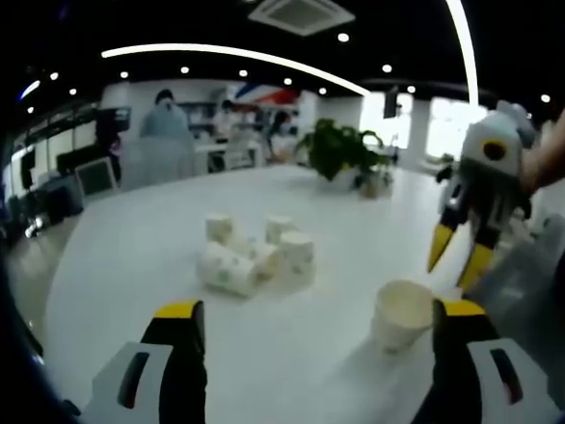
The range from the camera to the spot at pixel (454, 294) is twenty-six centimetres.
The distance from the camera to the potted plant at (339, 151) is seventy-three centimetres.
As the crow flies, the spot at pixel (227, 121) to the potted plant at (339, 151) is four hundred seventy-six centimetres.
From the lens, the spot at pixel (369, 132) is about seventy-three centimetres away.
The distance between the lens and the spot at pixel (324, 390) is fifteen centimetres.
From the lens, the spot at pixel (227, 121) is about four hundred seventy centimetres away.
Comparing the spot at pixel (336, 325) with the spot at pixel (355, 120), the nearer to the camera is the spot at pixel (336, 325).
The camera sees the spot at pixel (442, 125) at a depth of three hundred fifty-seven centimetres.
